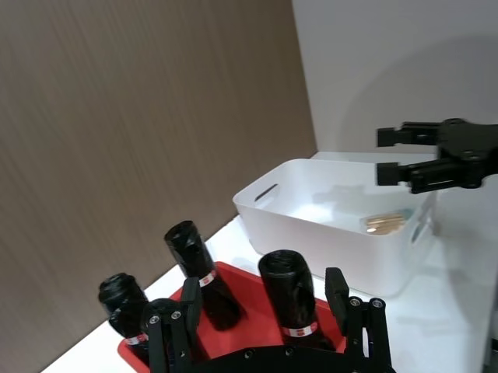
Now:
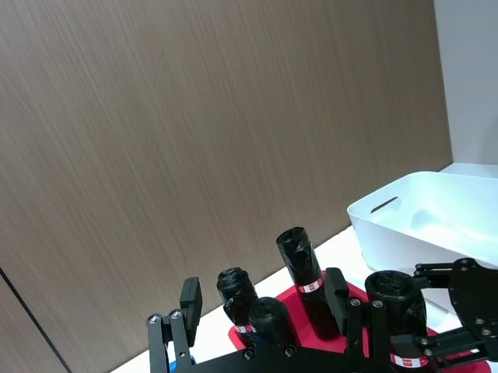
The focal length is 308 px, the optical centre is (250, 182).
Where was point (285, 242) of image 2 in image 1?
[174, 238]
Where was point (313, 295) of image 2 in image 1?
[208, 288]
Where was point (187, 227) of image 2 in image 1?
[55, 236]
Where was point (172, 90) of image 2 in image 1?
[19, 70]
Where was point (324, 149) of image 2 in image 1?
[207, 141]
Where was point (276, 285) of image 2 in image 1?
[168, 285]
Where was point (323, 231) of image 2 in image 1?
[211, 224]
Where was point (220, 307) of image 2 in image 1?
[102, 324]
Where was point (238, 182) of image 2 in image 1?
[116, 179]
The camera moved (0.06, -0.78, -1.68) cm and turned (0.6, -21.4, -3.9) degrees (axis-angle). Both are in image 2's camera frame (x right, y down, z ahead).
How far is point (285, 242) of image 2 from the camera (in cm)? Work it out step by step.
In image 1: (174, 238)
Lens distortion: small
With the camera's turn undone = (174, 238) rotated by (-0.6, 21.4, 3.9) degrees = (287, 239)
Disparity in y = 239 - 242 = -3 px, too small to triangulate
Depth ≈ 40.0 cm
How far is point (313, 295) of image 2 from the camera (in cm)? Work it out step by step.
In image 1: (208, 288)
Lens distortion: small
With the camera's turn undone = (208, 288) rotated by (-0.6, 21.4, 3.9) degrees = (317, 294)
Disparity in x = 317 - 313 = 4 px, too small to triangulate
Depth ≈ 40.9 cm
